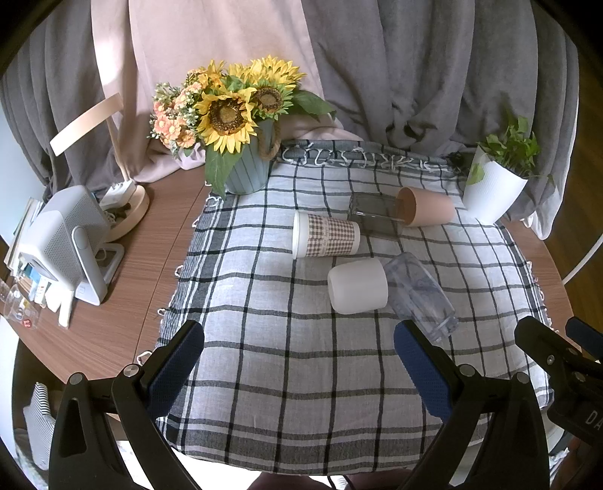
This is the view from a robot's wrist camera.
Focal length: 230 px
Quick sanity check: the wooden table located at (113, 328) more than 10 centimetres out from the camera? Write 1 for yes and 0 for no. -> 1
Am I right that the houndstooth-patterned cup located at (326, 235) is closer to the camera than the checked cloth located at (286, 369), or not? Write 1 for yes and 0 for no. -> 0
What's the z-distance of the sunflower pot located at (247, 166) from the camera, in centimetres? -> approx. 39.9 centimetres
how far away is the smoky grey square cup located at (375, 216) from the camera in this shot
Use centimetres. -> approx. 41.5 centimetres
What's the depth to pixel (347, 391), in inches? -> approx. 9.4 inches
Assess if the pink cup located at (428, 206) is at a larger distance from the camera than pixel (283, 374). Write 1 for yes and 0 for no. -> 1
